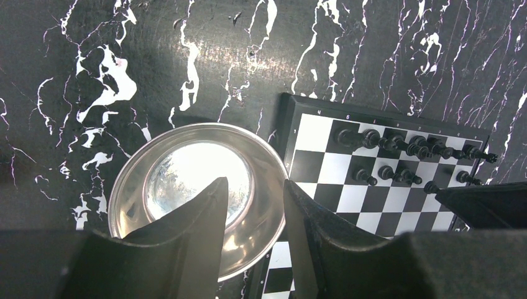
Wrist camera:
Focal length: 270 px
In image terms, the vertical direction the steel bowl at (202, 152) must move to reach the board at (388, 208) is down.
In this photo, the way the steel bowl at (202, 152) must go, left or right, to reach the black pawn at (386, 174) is right.
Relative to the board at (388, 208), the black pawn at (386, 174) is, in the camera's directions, 0.6 inches left, 1.6 inches up and 1.0 inches back.
